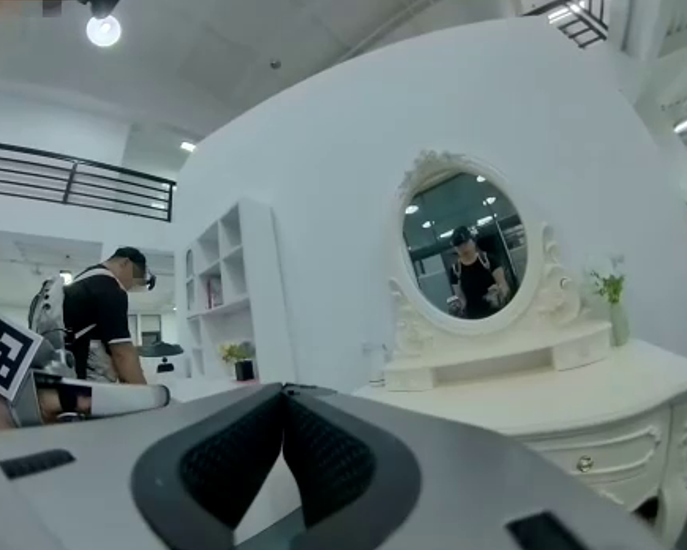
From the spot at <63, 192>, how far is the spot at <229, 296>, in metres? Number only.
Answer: 3.03
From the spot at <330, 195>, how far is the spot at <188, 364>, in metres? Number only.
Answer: 1.80
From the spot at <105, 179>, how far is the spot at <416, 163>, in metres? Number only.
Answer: 3.88
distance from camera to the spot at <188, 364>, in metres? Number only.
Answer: 1.70
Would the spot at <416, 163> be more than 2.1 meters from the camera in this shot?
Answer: No
